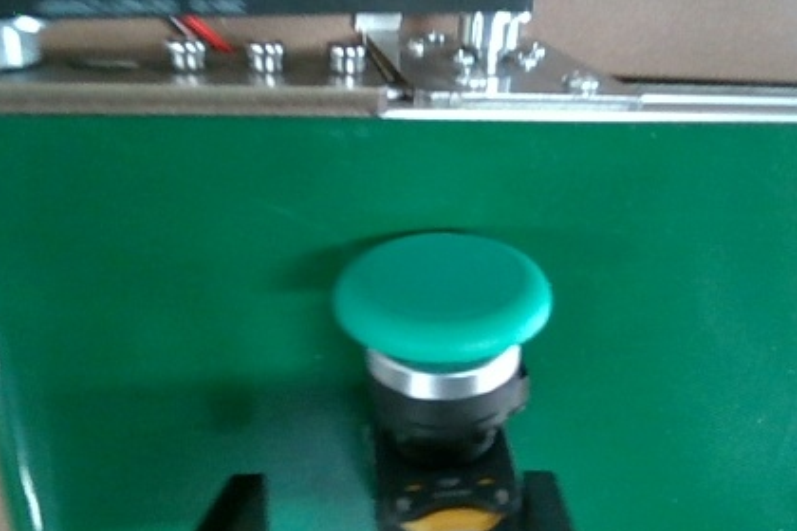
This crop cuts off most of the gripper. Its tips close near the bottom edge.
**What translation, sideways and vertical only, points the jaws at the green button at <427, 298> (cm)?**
In the plane perpendicular to the gripper's axis, the tool must move to align with the green button at <427, 298> by 0.8 centimeters to the right and 5.3 centimeters up.

